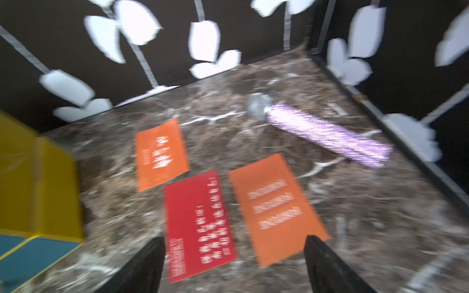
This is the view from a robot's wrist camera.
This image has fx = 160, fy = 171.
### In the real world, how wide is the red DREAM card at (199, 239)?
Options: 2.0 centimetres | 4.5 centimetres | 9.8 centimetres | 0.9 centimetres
9.8 centimetres

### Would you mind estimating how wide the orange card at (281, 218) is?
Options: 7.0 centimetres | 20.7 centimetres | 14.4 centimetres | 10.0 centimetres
10.0 centimetres

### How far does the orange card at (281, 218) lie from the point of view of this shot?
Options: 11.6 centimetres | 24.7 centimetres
24.7 centimetres

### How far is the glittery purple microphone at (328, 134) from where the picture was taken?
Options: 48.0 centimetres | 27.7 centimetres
27.7 centimetres

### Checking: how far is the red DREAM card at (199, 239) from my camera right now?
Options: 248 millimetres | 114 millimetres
248 millimetres

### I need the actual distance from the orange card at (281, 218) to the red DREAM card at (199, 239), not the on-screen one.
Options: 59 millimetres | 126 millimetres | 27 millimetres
126 millimetres

